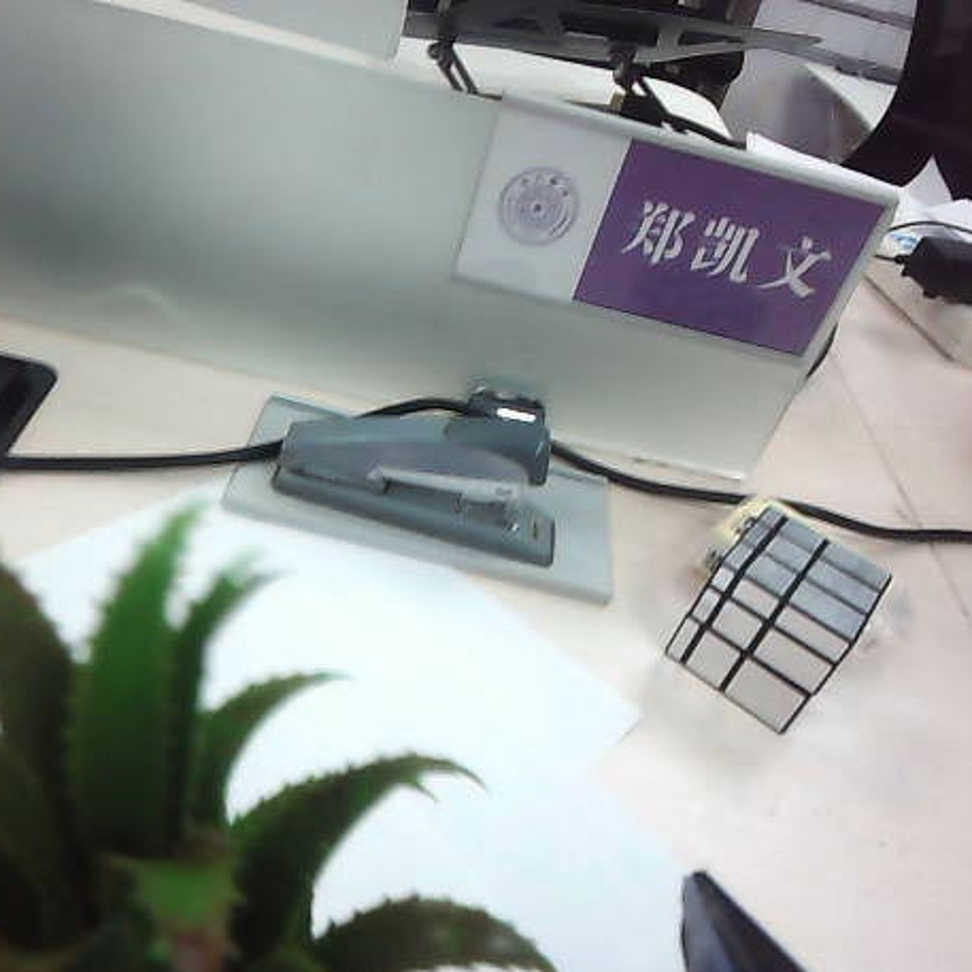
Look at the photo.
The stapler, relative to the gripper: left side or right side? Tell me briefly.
Horizontally, the stapler is offset from the gripper to the right.
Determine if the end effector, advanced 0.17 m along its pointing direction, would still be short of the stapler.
yes
